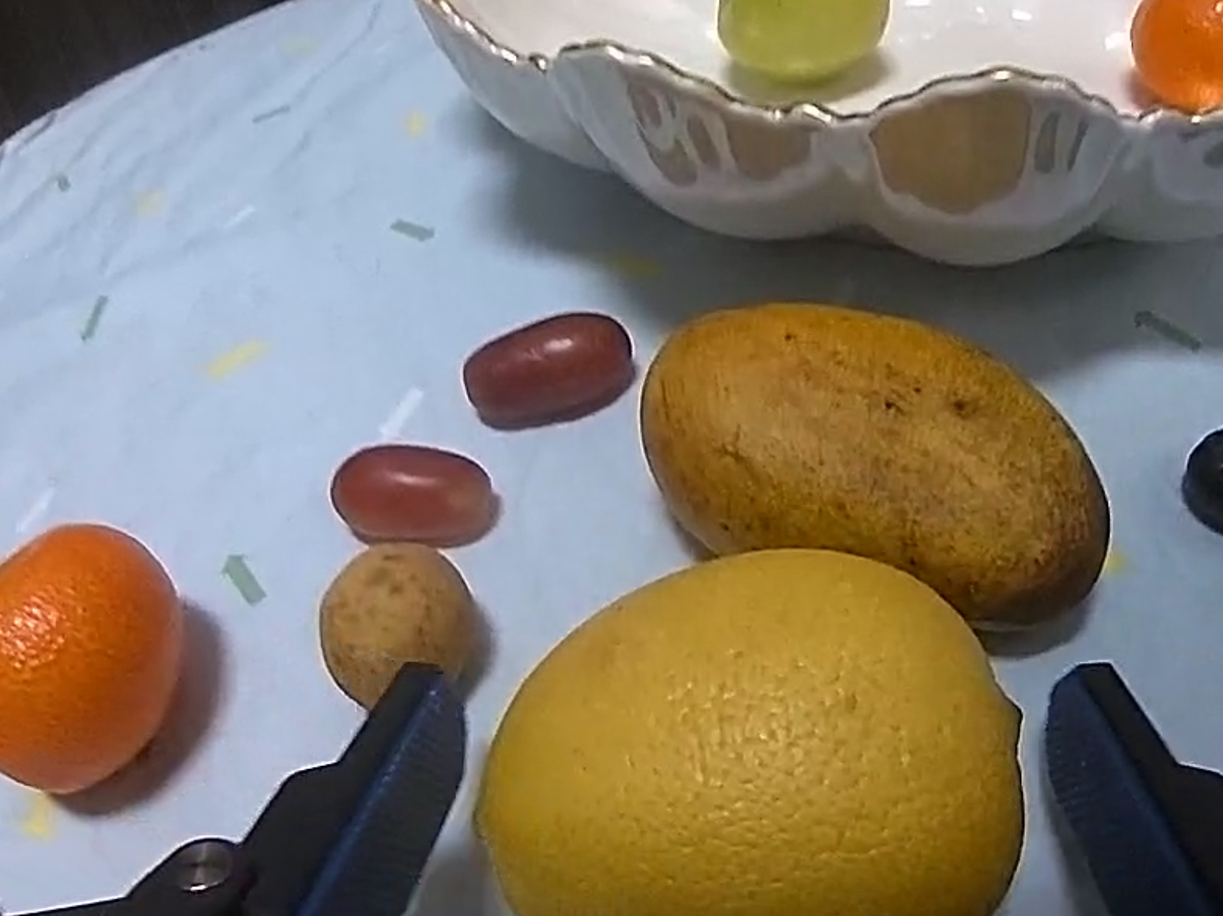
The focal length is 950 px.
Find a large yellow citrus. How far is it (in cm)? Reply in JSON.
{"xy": [752, 785], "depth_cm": 8.2}
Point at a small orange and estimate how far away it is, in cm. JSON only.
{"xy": [1209, 44], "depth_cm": 21.0}
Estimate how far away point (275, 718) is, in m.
0.139
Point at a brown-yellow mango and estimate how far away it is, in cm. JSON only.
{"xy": [871, 459], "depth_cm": 13.2}
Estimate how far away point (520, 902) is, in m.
0.087
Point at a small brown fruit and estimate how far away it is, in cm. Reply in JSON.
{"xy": [396, 622], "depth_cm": 12.9}
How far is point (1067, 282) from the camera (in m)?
0.200
